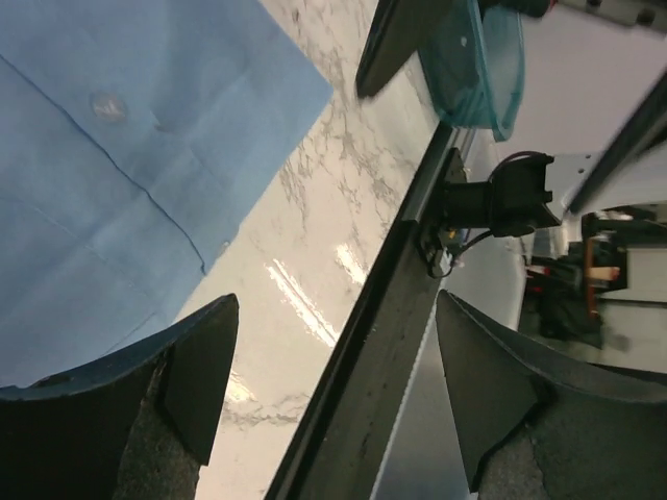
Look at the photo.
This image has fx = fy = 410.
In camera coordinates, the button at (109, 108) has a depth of 20cm.
